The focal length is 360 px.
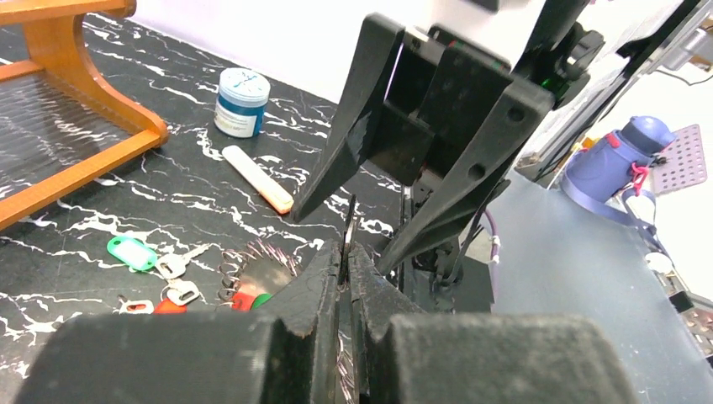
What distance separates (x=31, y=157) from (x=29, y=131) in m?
0.040

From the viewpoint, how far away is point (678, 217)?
2083 millimetres

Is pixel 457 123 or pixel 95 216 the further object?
pixel 95 216

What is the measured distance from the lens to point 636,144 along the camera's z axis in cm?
65.4

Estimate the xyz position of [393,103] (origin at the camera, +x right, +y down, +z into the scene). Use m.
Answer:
(0.027, -0.063, 0.225)

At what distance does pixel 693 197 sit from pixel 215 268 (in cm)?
274.0

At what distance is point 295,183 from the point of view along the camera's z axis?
1.572 feet

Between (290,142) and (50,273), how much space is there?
0.323 meters

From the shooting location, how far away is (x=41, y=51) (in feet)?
1.345

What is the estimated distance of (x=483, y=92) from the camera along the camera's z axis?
0.611ft

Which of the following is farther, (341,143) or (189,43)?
(189,43)

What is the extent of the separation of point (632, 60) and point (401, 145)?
0.420m

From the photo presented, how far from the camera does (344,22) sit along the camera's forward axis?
618 millimetres

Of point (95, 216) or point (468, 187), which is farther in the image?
point (95, 216)

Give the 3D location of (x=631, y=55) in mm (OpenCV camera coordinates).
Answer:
(349, -186, 445)

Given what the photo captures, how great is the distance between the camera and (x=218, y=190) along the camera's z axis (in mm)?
423

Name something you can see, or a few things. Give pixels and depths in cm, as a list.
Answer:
- green-tagged key (132,252): 33.0 cm
- small blue tub (240,105): 46.4 cm
- orange cap (256,179): 44.0 cm

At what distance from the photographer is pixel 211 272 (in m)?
0.351
